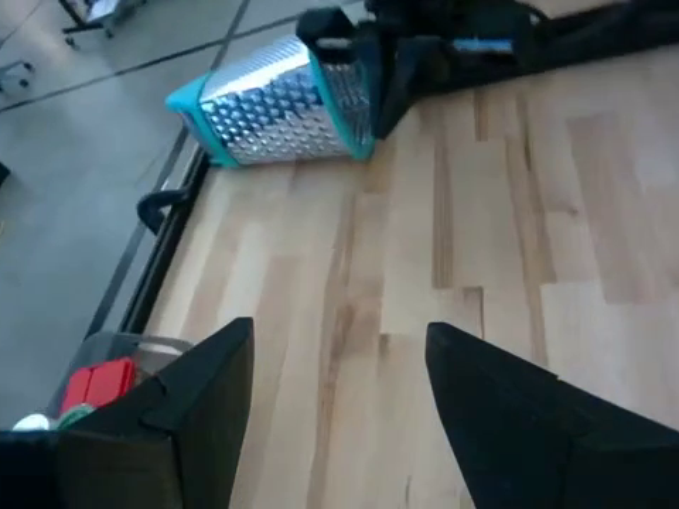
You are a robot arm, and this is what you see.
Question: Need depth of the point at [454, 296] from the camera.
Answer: roughly 41.2 centimeters

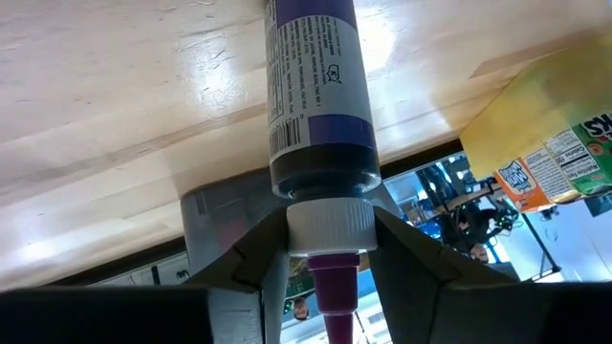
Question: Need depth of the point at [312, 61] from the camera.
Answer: roughly 10.0 centimeters

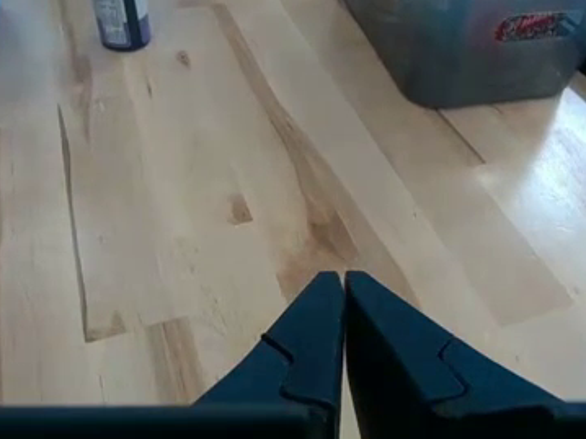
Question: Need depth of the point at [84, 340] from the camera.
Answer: roughly 22.8 centimeters

